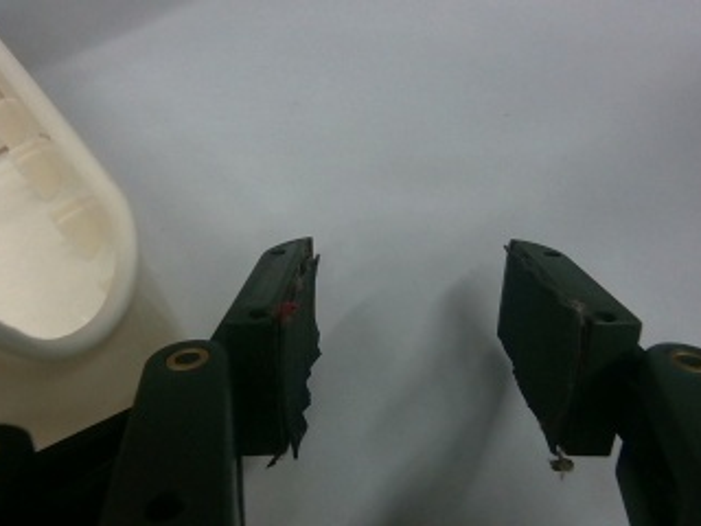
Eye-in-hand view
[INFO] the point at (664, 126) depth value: 15.1 cm.
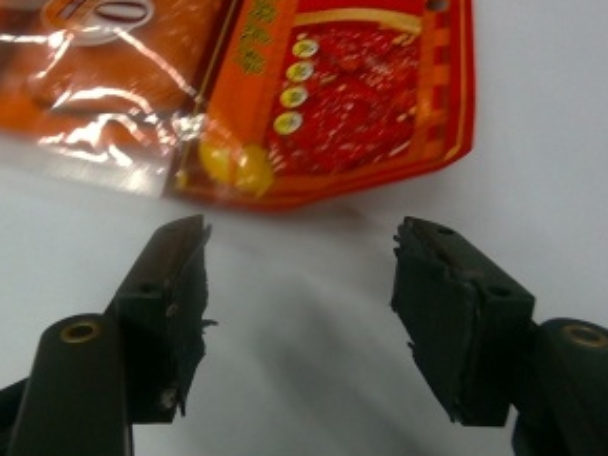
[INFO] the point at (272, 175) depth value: 13.7 cm.
